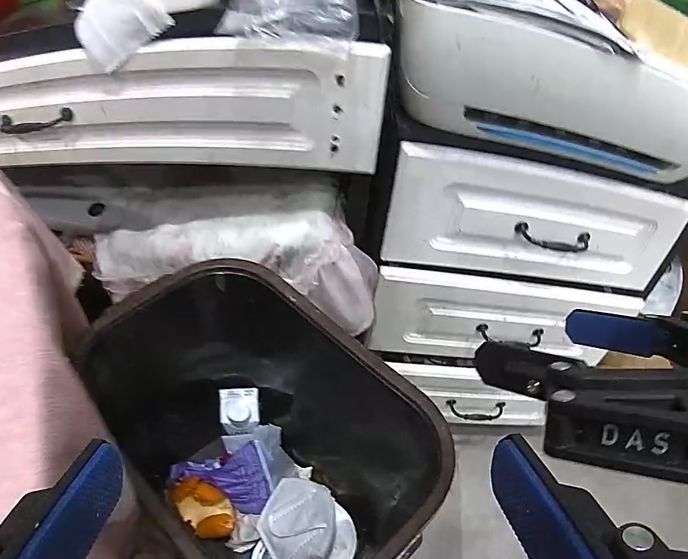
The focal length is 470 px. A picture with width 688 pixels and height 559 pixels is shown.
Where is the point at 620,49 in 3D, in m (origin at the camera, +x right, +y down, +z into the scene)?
(0.262, -0.218, 0.346)

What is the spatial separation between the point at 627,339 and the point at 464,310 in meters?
0.449

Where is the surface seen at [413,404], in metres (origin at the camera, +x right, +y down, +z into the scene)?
(0.054, 0.094, 0.345)

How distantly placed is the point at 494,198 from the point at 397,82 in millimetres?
178

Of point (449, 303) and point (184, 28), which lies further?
point (449, 303)

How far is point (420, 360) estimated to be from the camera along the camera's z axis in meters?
0.730

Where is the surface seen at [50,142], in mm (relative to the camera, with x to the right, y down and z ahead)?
(-347, -171, 465)

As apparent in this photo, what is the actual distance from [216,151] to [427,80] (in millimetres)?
232

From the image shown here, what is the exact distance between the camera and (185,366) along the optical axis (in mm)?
475

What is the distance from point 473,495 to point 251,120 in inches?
29.81

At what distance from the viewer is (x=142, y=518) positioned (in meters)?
0.252

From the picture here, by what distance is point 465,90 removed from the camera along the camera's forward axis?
0.413m

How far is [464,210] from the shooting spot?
0.539m

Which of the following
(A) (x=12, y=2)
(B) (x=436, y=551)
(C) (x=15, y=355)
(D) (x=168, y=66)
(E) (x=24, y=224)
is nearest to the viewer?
(C) (x=15, y=355)

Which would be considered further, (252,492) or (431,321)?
(431,321)

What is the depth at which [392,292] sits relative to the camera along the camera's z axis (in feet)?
2.036

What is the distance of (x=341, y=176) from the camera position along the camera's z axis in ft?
1.985

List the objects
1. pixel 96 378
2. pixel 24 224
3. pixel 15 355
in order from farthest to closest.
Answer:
pixel 96 378 > pixel 24 224 > pixel 15 355

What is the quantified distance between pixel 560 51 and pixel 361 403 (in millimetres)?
365

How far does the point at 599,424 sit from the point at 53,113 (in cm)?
56.2

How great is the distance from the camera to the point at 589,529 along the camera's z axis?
0.230 feet

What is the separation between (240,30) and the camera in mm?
356

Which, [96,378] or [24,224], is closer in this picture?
[24,224]
